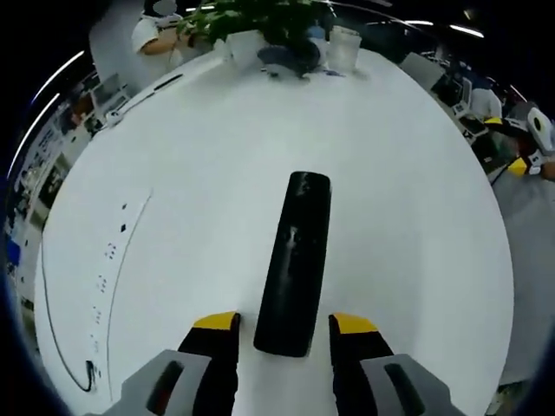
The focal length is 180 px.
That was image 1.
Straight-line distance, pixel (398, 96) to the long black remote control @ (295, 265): 18.8 in.
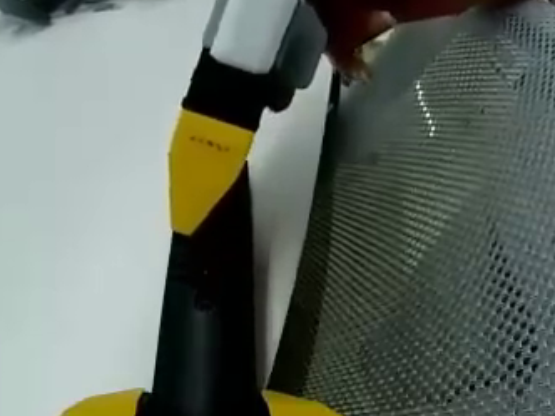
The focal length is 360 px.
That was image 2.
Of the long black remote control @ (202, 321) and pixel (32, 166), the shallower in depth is the long black remote control @ (202, 321).
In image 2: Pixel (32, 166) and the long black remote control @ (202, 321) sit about 6.8 in from each other.
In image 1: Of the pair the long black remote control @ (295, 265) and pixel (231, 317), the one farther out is the long black remote control @ (295, 265).
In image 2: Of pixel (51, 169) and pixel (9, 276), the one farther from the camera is pixel (51, 169).
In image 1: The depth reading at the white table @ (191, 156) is 8.5 in.
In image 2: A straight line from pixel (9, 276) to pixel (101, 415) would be 4.4 in long.
